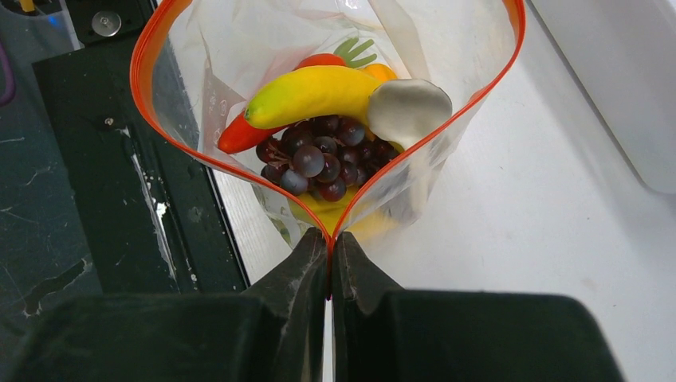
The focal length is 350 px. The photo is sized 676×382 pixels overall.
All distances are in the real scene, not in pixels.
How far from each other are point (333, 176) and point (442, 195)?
19.6cm

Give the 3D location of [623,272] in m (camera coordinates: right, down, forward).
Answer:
(0.329, 0.095, 0.387)

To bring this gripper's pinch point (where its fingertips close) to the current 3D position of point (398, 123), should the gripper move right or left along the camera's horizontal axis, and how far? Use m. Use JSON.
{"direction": "right", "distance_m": 0.044}

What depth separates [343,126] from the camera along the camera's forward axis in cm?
23.1

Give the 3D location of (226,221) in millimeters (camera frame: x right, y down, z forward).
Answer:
(-115, 34, 363)

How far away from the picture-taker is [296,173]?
0.722 feet

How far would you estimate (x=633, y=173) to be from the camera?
399mm

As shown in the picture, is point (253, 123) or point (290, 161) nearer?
point (253, 123)

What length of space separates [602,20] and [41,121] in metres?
0.579

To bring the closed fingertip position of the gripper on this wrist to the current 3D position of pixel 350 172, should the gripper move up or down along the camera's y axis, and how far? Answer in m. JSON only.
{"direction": "up", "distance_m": 0.030}

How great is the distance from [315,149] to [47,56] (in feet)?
1.154

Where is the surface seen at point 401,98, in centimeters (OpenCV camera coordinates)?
(4.2, -5.8, 22.0)

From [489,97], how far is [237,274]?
345mm

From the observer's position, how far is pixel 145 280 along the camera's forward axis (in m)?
0.348

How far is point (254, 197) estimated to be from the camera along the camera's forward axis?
0.367 metres

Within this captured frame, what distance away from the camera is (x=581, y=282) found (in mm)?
383

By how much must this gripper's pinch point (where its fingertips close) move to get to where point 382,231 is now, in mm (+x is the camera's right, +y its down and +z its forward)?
(53, 27, 223)

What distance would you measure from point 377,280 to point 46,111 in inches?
16.91

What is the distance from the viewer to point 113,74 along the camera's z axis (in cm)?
36.7

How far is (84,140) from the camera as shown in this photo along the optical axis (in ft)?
1.174

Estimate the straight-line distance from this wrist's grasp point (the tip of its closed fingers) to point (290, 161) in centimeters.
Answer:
8.5

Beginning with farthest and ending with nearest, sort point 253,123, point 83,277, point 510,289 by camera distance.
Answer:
point 510,289, point 83,277, point 253,123

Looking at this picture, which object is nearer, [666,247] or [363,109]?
[363,109]

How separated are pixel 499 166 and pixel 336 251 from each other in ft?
1.106

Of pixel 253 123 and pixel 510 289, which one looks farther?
pixel 510 289

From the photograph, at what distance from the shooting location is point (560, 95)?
404 millimetres

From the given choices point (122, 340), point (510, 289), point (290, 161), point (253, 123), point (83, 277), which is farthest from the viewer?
point (510, 289)
